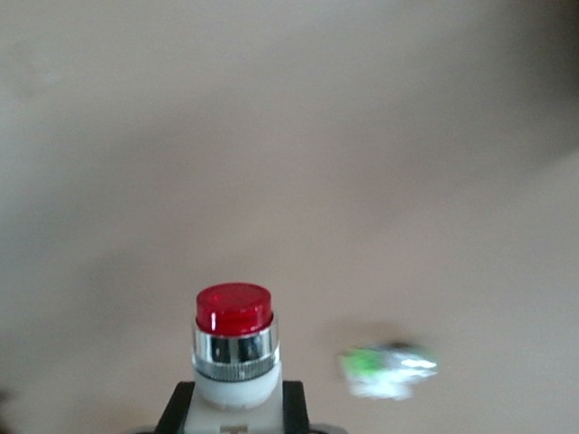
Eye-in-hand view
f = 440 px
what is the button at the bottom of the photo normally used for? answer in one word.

pressing

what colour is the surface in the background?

greyish beige

Estimate depth: the red button at [233, 342]. Give it in inches. Leave out the unit.

5.1

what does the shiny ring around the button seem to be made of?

shiny metal

